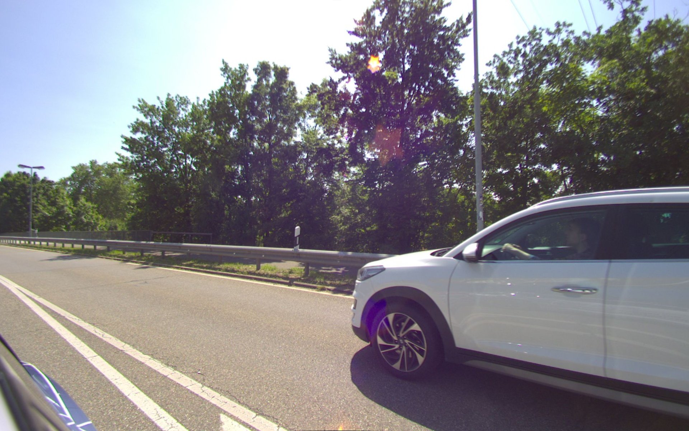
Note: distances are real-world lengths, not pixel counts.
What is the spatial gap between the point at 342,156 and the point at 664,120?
10.4 metres

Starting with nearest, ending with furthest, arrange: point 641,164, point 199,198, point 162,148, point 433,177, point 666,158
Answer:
point 666,158 < point 641,164 < point 433,177 < point 199,198 < point 162,148

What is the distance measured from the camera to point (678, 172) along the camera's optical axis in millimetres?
8983

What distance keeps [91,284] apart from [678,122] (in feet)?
50.0

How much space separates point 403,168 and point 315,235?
6167 millimetres

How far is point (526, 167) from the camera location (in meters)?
10.7

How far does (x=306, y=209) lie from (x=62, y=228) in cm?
5272

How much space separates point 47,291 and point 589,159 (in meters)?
14.2

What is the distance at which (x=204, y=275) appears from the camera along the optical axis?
410 inches

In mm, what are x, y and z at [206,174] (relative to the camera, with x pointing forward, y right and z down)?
(21908, -8146, -2360)

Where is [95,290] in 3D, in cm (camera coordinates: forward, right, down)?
(874, -594, 180)

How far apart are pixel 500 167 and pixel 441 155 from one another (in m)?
2.10

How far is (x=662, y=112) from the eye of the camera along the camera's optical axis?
8928 millimetres

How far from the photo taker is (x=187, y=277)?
10.7 meters

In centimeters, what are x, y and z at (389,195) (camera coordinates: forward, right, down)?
(1378, 194, -72)

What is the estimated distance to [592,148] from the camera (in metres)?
10.1

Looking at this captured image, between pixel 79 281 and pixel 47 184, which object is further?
pixel 47 184

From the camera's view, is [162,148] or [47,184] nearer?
[162,148]

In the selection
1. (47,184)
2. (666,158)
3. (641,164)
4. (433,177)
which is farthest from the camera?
(47,184)

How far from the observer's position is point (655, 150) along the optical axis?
33.4 feet

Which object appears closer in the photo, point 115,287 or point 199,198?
point 115,287

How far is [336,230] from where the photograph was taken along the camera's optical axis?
15.7 meters

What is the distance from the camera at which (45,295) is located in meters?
8.06
